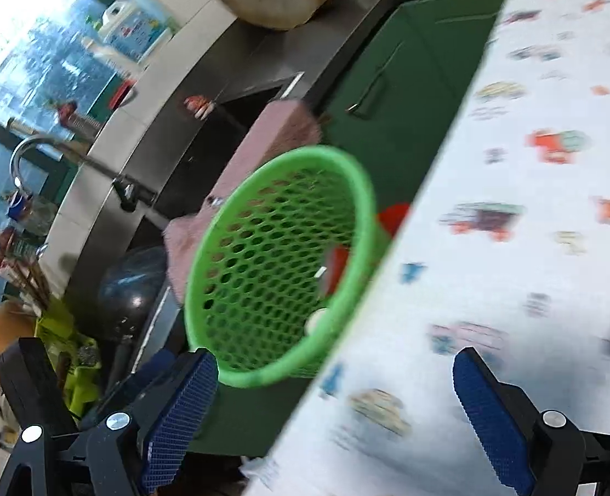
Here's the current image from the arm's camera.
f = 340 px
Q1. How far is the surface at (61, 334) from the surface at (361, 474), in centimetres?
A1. 81.9 centimetres

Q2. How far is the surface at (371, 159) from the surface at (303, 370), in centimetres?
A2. 50.2 centimetres

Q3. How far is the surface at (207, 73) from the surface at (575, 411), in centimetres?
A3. 106.1 centimetres

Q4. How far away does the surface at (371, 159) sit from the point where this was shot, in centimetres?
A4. 66.1 centimetres

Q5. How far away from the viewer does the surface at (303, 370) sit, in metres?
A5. 0.267 metres

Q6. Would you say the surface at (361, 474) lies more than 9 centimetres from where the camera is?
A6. yes

